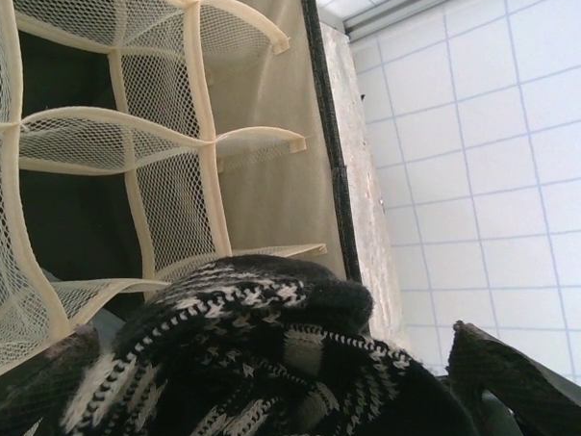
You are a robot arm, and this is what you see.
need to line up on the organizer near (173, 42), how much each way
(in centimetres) Left: 4.8 centimeters / up: 6.5 centimeters
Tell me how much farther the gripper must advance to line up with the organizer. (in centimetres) 12.2 centimeters
